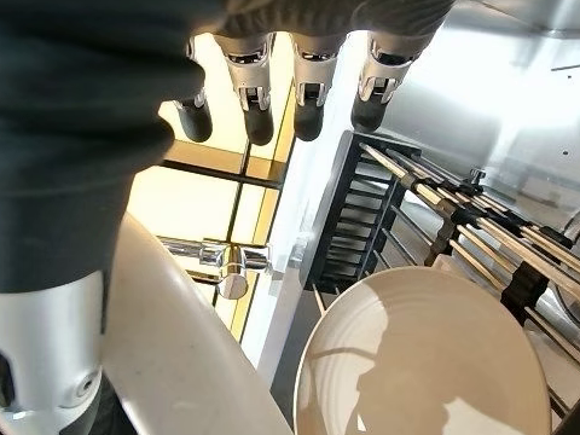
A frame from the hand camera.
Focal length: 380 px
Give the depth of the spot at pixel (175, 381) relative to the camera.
8.9 cm
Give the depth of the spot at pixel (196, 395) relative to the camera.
9.0 cm
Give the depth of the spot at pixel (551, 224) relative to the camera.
38.7 cm
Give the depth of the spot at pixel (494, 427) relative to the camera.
23.9 cm
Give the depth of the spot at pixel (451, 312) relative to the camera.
27.9 cm
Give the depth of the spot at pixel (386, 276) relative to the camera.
31.6 cm
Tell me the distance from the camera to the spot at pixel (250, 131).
18.0 cm
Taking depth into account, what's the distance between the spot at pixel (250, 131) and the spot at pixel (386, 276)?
18.8 cm
